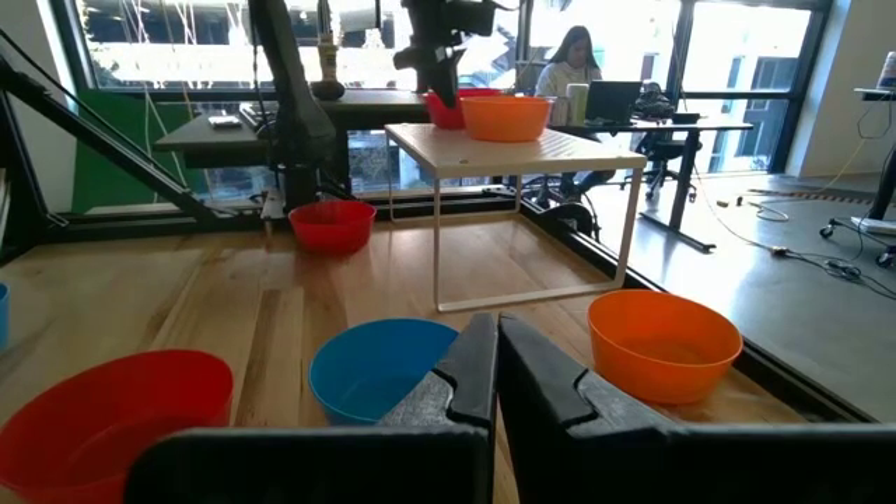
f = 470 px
To get the tool pointing straight at the small red round plastic bowl near (76, 438), which way do I go and by how much (centimeters)? Answer: left 25.8 centimetres and down 16.0 centimetres
how far left right up down to get on the blue bowl near (374, 361)
Measure in centimeters. Answer: left 7.8 centimetres and down 15.4 centimetres
What forward distance along the tool axis separates the fingertips from the small red round plastic bowl near (76, 438) (centimeters)? Answer: around 14.2 centimetres
Distance the end effector must still advance to draw even with the blue bowl near (374, 361) (centimeters)? Answer: around 22.4 centimetres
